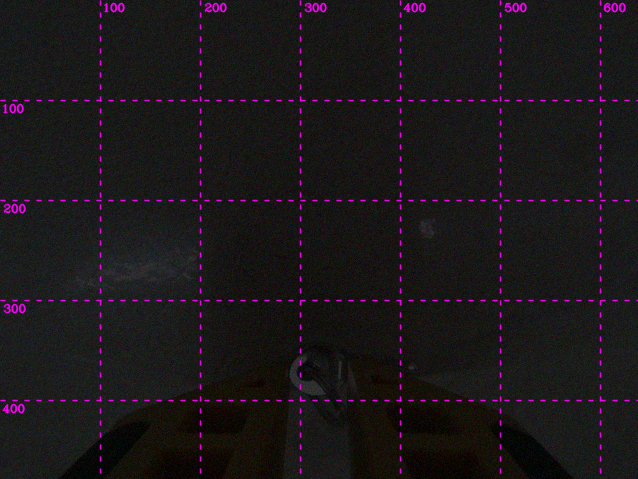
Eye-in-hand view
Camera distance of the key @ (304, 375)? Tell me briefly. The depth is 3.7 inches.
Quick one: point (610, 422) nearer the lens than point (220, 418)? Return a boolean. false
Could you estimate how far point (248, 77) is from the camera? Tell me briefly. Point (248, 77) sits about 2.6 inches away.
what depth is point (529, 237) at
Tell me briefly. Its depth is about 3.1 inches.
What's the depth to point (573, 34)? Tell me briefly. Point (573, 34) sits about 2.5 inches away.
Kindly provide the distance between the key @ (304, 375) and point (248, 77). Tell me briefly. Close to 2.7 inches.
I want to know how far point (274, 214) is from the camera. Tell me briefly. About 3.0 inches from the camera.
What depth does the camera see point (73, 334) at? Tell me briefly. Roughly 3.5 inches from the viewpoint.
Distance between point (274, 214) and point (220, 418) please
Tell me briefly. ~1.6 inches
